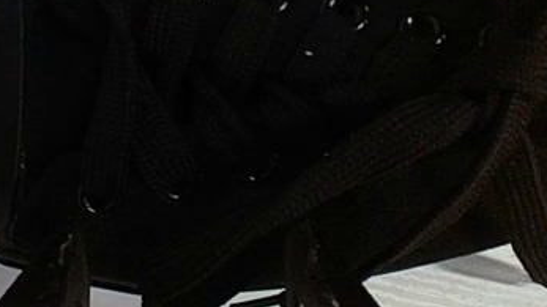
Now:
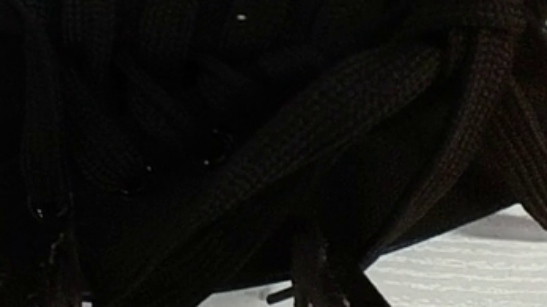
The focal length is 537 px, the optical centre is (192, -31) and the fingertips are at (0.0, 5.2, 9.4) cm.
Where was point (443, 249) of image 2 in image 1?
[425, 280]
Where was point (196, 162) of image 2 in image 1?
[242, 177]
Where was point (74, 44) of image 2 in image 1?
[153, 55]
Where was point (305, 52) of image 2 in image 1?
[359, 91]
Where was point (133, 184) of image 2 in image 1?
[182, 189]
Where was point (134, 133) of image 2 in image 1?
[197, 141]
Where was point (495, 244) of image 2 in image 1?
[471, 282]
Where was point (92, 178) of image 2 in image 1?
[150, 177]
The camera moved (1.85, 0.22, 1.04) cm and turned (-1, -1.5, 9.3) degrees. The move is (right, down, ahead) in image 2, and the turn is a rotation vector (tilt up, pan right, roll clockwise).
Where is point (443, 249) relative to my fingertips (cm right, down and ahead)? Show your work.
Match in image 1: (425, 280)
Lens distortion: too large to triangulate
Depth ≈ 11.4 cm
Right of the camera ≈ 6.4 cm
Down from the camera ≈ 7.2 cm
Offset = (right, down, depth) − fingertips = (6.4, 7.2, 11.4) − (0.0, 5.2, 9.4) = (6.4, 2.0, 2.0) cm
If I closed now, would that point be between the fingertips? no
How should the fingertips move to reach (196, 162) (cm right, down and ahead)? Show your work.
Match in image 1: (242, 177)
Lens distortion: large, but it mostly cancels out here
Without the rotation = (242, 177) rotated by (1, 1.5, -9.3) degrees = (288, 155)
Parallax in x = 288 − 196 = 92 px
Pixels from centre = 288 − 192 = 96 px
Depth = (focal length × move right − pixels from centre × move ahead) ÷ parallax = (537 × 1.85 − 96 × 1.04) ÷ 92 = (993.45 − 99.84) ÷ 92 = 893.61 ÷ 92 = 9.7 cm
Right of the camera ≈ 0.1 cm
Down from the camera ≈ 3.7 cm
Offset = (right, down, depth) − fingertips = (0.1, 3.7, 9.7) − (0.0, 5.2, 9.4) = (0.1, -1.5, 0.3) cm
If I closed now, would that point be between the fingertips? maybe
